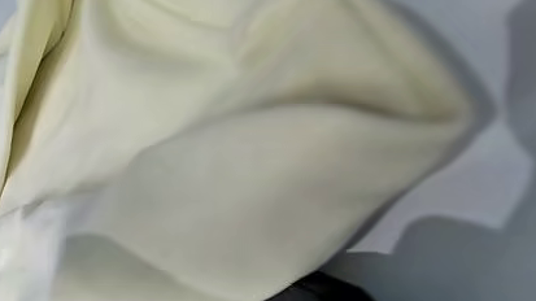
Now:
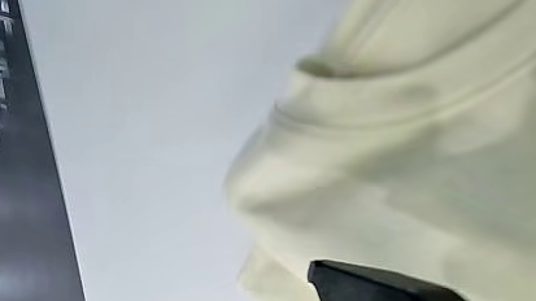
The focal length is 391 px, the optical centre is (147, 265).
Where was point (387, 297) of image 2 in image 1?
on the gripper
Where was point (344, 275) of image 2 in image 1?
on the gripper
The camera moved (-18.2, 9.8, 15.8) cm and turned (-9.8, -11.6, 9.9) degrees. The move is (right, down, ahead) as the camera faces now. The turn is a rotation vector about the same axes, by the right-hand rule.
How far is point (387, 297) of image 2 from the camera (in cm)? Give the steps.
Match in image 1: it moves with the camera, so can't triangulate
Depth by eye ≈ 7.0 cm
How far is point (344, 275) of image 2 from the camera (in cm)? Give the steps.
Match in image 1: it moves with the camera, so can't triangulate
Depth by eye ≈ 8.4 cm
